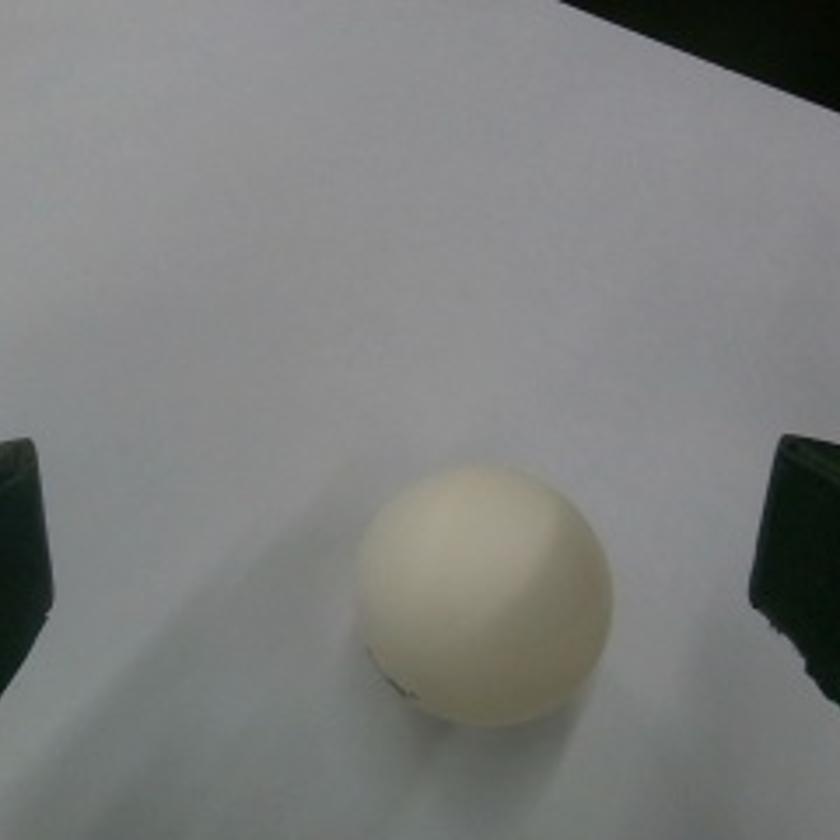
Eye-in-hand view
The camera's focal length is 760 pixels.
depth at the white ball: 4.1 inches
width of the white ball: 1.4 inches
